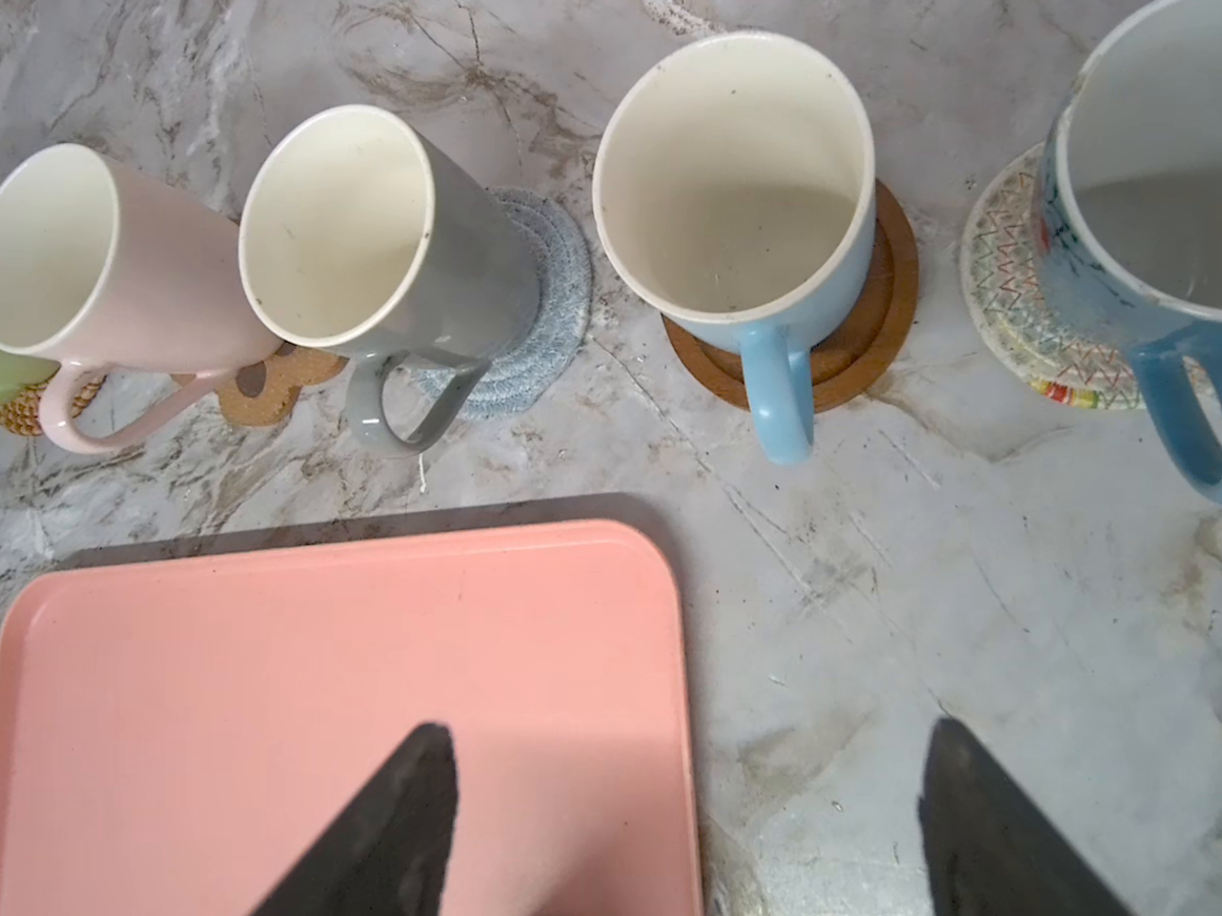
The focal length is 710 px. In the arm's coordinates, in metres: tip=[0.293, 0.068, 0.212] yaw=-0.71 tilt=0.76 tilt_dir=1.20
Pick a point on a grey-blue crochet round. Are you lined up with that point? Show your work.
Grey-blue crochet round: pixel (525, 372)
Going straight down, the gripper lands at: (830, 615)
Gap right in the picture ≈ -0.134 m
Gap up in the picture ≈ 0.097 m
Picture right, in the arm's axes = (cos(yaw), sin(yaw)) = (cos(-0.71), sin(-0.71)) = (0.758, -0.652)
Picture up, in the arm's axes = (-sin(yaw), cos(yaw)) = (0.652, 0.758)
Move = gap right · picture right + gap up · picture up = -0.134 · (0.758, -0.652) + 0.097 · (0.652, 0.758) = (-0.038, 0.161) m
New position = tip + move = (0.293, 0.068) + (-0.038, 0.161) = (0.255, 0.229) m
Length of the move = √((-0.038)² + 0.161²) = 0.165 m
Lined up (within 0.02 m)? 0.165 ≥ 0.02, so no
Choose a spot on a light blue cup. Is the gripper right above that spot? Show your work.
Light blue cup: pixel (735, 148)
Going straight down, the gripper lands at: (830, 615)
Gap right in the picture ≈ -0.019 m
Gap up in the picture ≈ 0.154 m
Picture right, in the arm's axes = (cos(yaw), sin(yaw)) = (cos(-0.71), sin(-0.71)) = (0.758, -0.652)
Picture up, in the arm's axes = (-sin(yaw), cos(yaw)) = (0.652, 0.758)
Move = gap right · picture right + gap up · picture up = -0.019 · (0.758, -0.652) + 0.154 · (0.652, 0.758) = (0.086, 0.129) m
New position = tip + move = (0.293, 0.068) + (0.086, 0.129) = (0.379, 0.197) m
Length of the move = √(0.086² + 0.129²) = 0.155 m
Lined up (within 0.02 m)? 0.155 ≥ 0.02, so no
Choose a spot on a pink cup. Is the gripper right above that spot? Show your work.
Pink cup: pixel (62, 249)
Going straight down, the gripper lands at: (830, 615)
Gap right in the picture ≈ -0.313 m
Gap up in the picture ≈ 0.143 m
Picture right, in the arm's axes = (cos(yaw), sin(yaw)) = (cos(-0.71), sin(-0.71)) = (0.758, -0.652)
Picture up, in the arm's axes = (-sin(yaw), cos(yaw)) = (0.652, 0.758)
Move = gap right · picture right + gap up · picture up = -0.313 · (0.758, -0.652) + 0.143 · (0.652, 0.758) = (-0.144, 0.312) m
New position = tip + move = (0.293, 0.068) + (-0.144, 0.312) = (0.149, 0.380) m
Length of the move = √((-0.144)² + 0.312²) = 0.344 m
Lined up (within 0.02 m)? 0.344 ≥ 0.02, so no
